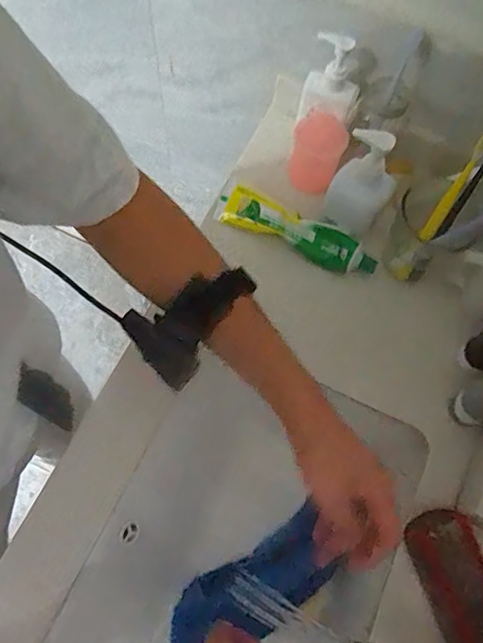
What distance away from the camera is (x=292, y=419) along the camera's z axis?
1.320 feet

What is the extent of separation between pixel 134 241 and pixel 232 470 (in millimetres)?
281

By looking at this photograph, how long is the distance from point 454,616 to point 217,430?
0.924 ft

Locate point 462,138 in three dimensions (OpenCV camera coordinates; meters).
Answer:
(0.261, -0.217, 0.606)

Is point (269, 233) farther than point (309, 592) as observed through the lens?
Yes

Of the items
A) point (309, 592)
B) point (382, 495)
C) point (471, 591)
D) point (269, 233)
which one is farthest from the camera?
point (269, 233)

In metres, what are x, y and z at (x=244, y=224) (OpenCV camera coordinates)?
(0.004, -0.118, 0.621)

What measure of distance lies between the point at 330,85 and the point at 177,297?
1.179 feet

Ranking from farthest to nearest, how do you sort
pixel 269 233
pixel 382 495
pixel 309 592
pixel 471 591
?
pixel 269 233, pixel 309 592, pixel 471 591, pixel 382 495

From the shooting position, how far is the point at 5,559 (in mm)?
493

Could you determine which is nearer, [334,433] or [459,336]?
[334,433]

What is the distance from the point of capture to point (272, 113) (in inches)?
27.71

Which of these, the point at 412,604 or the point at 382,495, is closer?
the point at 382,495

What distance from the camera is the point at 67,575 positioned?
1.646 ft

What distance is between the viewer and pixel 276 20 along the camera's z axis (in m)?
0.59

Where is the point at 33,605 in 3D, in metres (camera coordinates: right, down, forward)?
(-0.196, 0.268, 0.482)

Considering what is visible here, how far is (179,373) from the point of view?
1.320 ft

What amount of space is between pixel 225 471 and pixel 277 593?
141 mm

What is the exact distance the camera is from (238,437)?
53.8 cm

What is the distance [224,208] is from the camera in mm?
628

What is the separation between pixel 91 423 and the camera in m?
0.53

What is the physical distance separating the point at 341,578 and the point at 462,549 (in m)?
0.13

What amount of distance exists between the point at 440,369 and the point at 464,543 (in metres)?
0.18
